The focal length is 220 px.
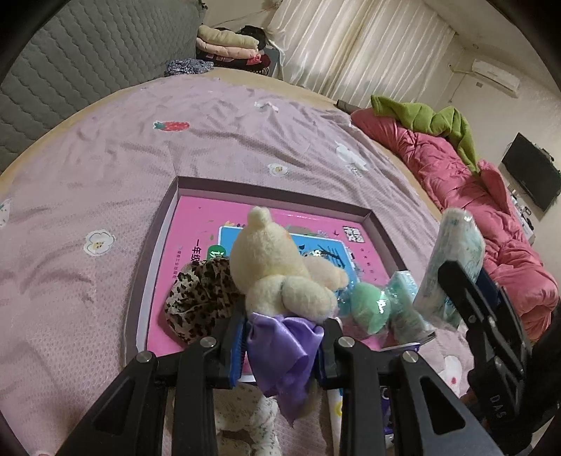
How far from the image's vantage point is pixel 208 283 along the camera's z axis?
153mm

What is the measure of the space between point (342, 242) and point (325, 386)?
254mm

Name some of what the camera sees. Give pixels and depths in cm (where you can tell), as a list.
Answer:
- purple satin bow (284, 354): 7.2 cm
- small tissue pack (453, 257): 10.8 cm
- leopard-print scrunchie (202, 298): 15.2 cm
- pink quilt (473, 196)
- shallow box (168, 214): 22.3 cm
- green blanket (431, 119): 72.4 cm

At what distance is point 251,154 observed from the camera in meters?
0.37

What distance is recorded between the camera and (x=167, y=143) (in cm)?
31.6

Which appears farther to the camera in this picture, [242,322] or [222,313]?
[222,313]

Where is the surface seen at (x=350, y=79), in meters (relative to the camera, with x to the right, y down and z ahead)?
(0.914, -2.103, 2.009)

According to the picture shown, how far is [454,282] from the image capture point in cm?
9.7

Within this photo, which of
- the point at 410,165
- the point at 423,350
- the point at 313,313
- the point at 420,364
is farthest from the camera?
the point at 410,165

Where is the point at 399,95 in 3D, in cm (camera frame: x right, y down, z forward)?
(170.4, -210.2, 210.5)

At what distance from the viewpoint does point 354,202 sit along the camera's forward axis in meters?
0.38

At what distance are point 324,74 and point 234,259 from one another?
288.6cm

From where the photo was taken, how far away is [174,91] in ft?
1.58

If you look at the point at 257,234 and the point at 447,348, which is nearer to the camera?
the point at 257,234

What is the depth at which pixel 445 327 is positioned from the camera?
0.11 m

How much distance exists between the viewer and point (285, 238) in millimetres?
110

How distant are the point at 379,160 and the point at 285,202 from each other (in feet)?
1.48

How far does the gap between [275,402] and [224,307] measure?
0.08 meters
